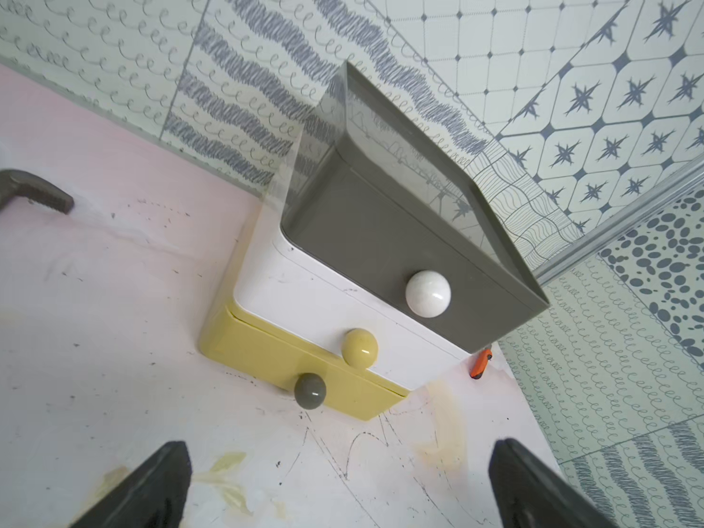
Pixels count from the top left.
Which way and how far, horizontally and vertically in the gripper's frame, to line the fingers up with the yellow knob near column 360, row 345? Right by 0.015 metres, then down by 0.062 metres
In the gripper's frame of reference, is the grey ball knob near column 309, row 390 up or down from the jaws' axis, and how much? Down by 0.116 metres
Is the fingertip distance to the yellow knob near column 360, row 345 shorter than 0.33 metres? Yep
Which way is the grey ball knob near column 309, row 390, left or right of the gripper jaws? Left
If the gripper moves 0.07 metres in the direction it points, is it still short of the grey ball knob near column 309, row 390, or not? Yep
